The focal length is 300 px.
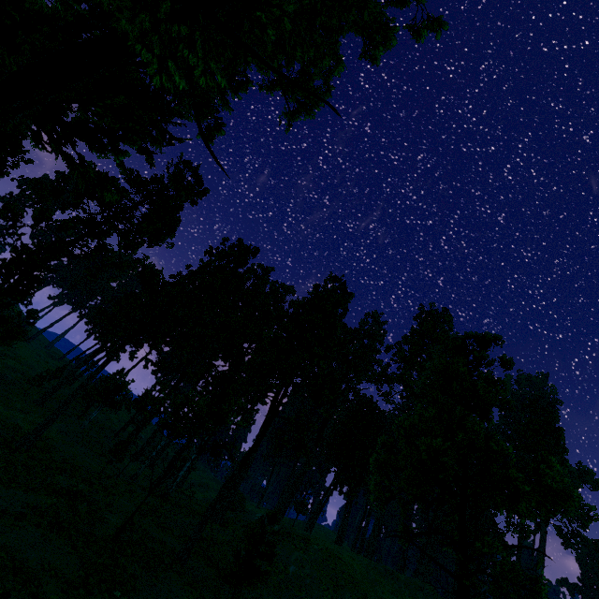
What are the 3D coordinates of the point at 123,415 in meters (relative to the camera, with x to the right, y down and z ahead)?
(-42.93, 28.13, 72.88)

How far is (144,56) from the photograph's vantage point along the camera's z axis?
968 centimetres

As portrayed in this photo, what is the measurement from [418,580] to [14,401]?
165ft

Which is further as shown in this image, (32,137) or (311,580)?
(311,580)

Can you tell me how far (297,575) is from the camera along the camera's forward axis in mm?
24875

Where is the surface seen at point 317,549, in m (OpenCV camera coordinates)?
(1.74, 23.90, 28.59)

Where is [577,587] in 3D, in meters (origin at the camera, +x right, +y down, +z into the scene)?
(68.10, 70.63, 73.50)

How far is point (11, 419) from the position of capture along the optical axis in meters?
27.9

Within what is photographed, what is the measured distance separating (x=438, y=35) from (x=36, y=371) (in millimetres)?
68116

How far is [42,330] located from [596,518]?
89849 mm

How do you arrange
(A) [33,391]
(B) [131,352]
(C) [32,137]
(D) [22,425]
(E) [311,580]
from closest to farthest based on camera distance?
(C) [32,137] < (E) [311,580] < (D) [22,425] < (A) [33,391] < (B) [131,352]

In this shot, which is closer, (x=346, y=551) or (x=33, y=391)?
(x=346, y=551)

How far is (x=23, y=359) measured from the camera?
5016cm

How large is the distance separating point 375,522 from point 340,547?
7182mm

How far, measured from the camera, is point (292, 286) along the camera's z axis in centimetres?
5756

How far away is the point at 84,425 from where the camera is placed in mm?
37156

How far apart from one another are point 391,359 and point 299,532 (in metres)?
31.1

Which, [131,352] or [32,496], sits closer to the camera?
[32,496]

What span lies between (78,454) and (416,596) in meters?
37.7

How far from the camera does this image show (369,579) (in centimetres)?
2988

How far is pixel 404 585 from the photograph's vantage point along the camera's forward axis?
31.8 meters

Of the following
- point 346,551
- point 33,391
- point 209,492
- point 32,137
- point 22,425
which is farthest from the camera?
point 209,492

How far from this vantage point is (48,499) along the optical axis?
16656mm
